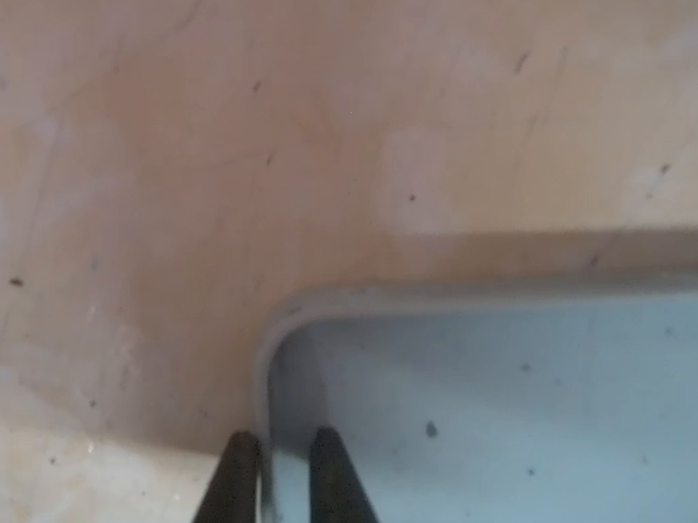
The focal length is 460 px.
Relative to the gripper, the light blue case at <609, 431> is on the right.
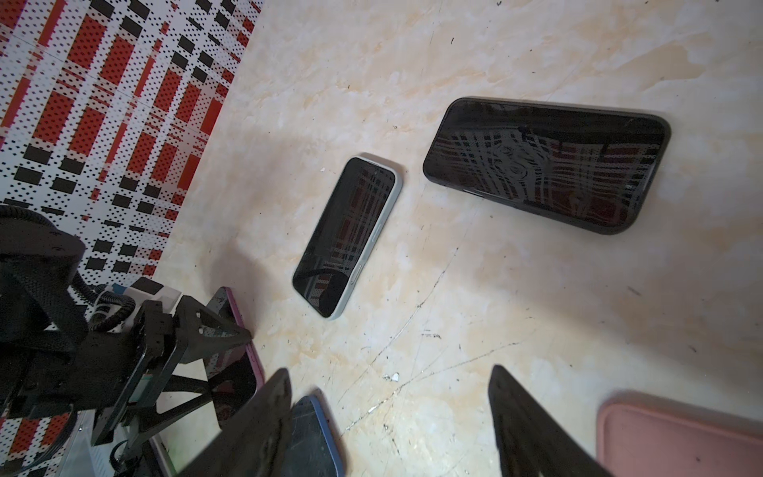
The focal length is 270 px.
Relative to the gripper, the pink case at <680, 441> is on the right.
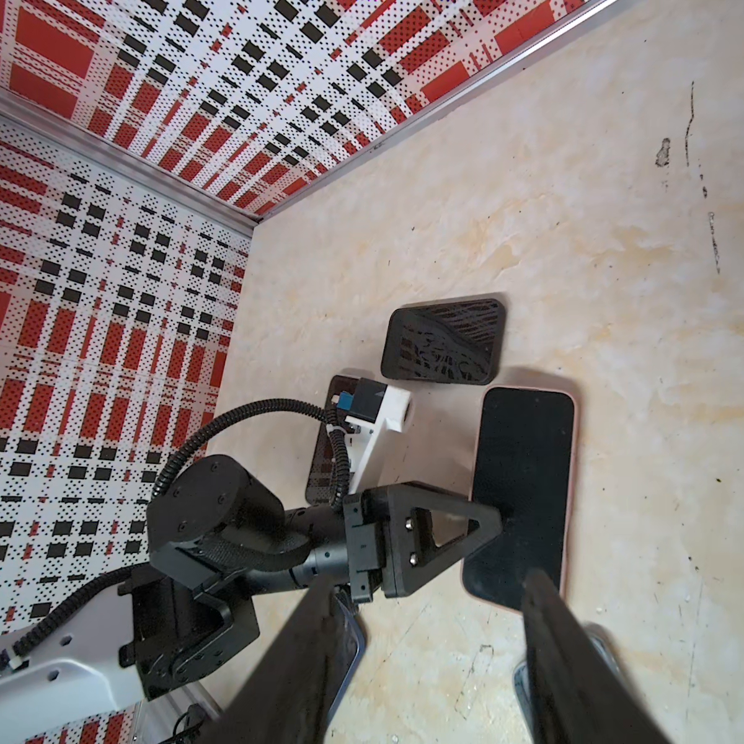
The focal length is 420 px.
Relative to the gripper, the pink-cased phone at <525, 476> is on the right.
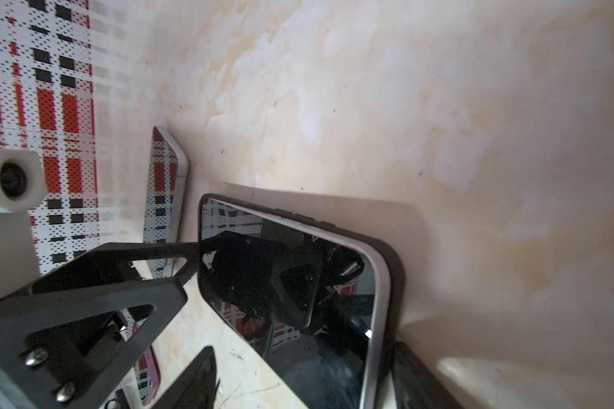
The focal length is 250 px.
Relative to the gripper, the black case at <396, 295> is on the right.
